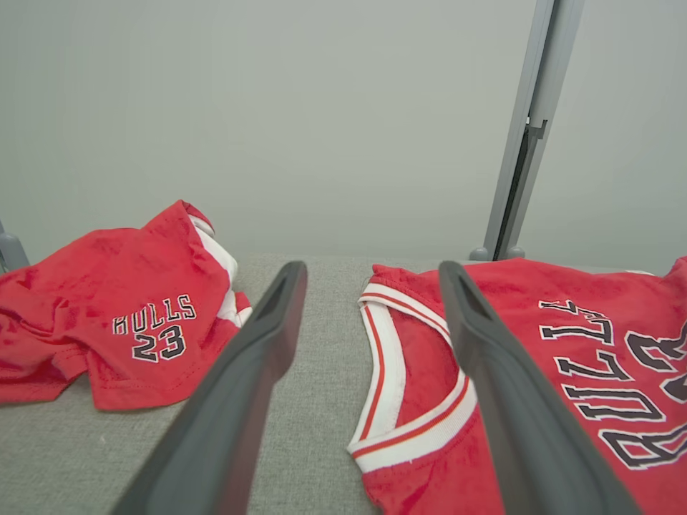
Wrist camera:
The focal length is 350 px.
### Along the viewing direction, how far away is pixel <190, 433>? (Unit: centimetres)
6.1 centimetres

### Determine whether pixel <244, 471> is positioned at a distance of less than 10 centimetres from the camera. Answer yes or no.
yes

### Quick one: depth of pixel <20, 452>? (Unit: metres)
0.200 metres

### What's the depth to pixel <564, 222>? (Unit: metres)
0.683 metres

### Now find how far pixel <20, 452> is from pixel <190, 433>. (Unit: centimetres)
22.3 centimetres

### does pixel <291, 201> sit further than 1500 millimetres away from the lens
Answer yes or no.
no

